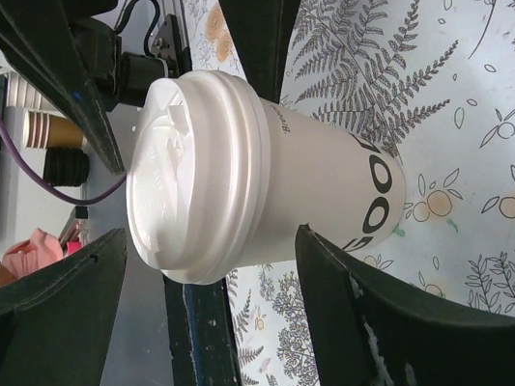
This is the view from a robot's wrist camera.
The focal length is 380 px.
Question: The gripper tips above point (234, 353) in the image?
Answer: yes

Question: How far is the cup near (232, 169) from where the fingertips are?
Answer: 3 cm

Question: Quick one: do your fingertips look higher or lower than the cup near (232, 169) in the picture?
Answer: lower

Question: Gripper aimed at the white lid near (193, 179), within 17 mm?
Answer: no

